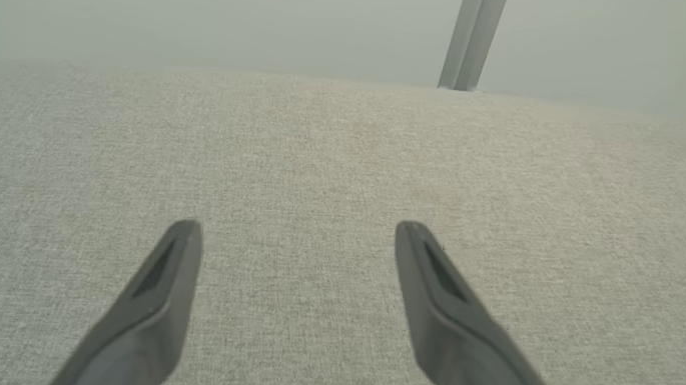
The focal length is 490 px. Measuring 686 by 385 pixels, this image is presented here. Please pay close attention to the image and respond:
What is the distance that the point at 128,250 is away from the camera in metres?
0.21

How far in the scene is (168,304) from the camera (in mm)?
82

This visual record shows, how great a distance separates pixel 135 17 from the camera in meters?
0.65

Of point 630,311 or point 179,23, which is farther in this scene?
point 179,23

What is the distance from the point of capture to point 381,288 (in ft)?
0.74

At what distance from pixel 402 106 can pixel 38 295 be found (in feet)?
0.96

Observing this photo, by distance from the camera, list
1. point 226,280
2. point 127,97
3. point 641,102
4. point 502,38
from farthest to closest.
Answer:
point 641,102
point 502,38
point 127,97
point 226,280

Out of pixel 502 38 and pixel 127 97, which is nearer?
pixel 127 97

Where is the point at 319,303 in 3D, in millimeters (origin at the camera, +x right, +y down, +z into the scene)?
(-10, 48, 211)

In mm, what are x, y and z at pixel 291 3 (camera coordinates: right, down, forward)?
(-71, -263, 686)

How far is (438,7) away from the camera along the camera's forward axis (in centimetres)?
73.0

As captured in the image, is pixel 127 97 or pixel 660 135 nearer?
pixel 127 97

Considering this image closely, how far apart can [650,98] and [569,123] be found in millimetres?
581

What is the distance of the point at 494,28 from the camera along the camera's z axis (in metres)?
0.77

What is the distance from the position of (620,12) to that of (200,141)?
738 mm

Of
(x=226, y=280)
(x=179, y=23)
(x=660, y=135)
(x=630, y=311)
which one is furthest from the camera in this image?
(x=179, y=23)

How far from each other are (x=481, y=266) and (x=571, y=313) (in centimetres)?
4.4

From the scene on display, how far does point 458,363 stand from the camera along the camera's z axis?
0.269 feet

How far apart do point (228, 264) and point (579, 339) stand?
157mm

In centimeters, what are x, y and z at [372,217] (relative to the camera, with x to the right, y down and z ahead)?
(1.5, 1.4, 26.4)

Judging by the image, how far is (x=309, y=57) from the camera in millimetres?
737

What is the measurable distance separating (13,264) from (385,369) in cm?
16.5

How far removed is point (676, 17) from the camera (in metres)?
0.81
